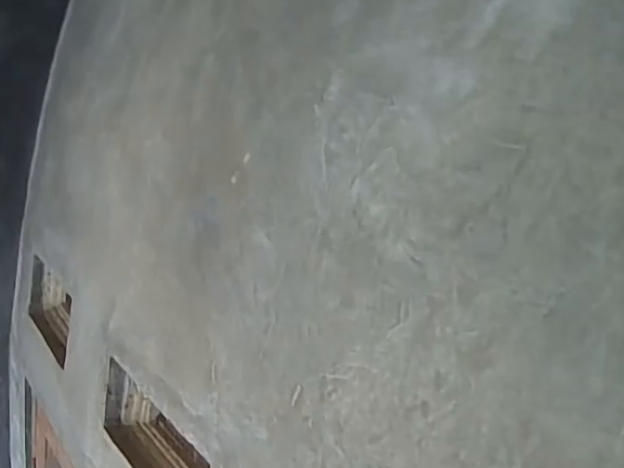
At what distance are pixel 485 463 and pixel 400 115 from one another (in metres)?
0.259

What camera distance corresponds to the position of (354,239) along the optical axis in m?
0.447

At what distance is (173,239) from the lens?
0.661 meters

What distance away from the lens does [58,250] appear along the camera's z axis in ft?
3.344

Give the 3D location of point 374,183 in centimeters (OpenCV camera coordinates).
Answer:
(4.7, -3.9, 43.6)

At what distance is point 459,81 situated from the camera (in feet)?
1.265

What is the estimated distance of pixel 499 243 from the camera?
0.351 meters

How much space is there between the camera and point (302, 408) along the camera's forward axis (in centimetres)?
47.0

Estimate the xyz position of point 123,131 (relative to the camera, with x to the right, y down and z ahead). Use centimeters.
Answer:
(-27.9, -15.9, 80.8)

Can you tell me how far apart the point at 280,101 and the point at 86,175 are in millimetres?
517

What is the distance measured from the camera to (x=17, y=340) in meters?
1.253

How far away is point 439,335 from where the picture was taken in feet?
1.239

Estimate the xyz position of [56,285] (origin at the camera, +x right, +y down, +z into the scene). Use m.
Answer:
(-0.578, 0.092, 1.194)

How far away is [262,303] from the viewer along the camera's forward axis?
1.720 feet
